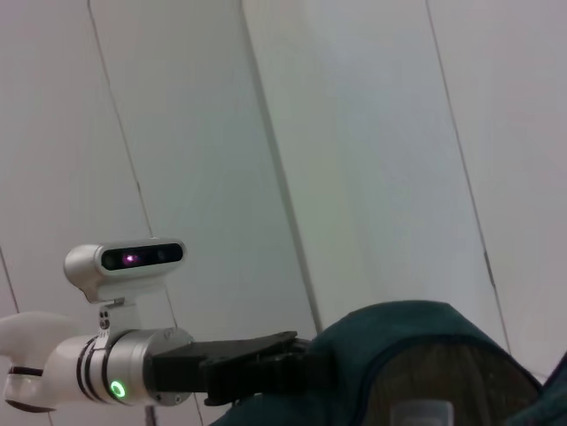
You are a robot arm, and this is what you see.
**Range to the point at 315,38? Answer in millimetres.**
955 millimetres

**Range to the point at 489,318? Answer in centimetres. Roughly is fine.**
67 centimetres

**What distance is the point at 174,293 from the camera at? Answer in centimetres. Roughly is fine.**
138 centimetres

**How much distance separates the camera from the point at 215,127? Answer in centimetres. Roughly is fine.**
136 centimetres

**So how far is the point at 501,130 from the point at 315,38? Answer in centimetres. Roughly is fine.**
49 centimetres

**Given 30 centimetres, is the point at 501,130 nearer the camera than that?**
no

